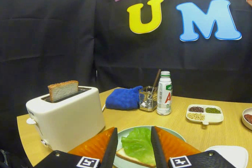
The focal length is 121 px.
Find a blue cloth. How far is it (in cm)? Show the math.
Position in the image: (123, 98)
Opposite edges: (105, 102), (139, 97)
Span in pixels = sqrt((139 - 105)^2 + (102 - 97)^2) = 34 px
True span ≈ 16.6 cm
Distance from the camera = focal length * true span / span in pixels = 121 * 16.6 / 34 = 59.1 cm
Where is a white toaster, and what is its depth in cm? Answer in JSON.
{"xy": [68, 120], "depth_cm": 23.8}
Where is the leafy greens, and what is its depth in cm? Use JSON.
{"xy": [138, 145], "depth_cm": 24.0}
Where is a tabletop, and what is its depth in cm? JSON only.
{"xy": [221, 133], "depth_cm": 29.1}
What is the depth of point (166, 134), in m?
0.120
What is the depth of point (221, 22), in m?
0.453
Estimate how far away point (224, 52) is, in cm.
49.8
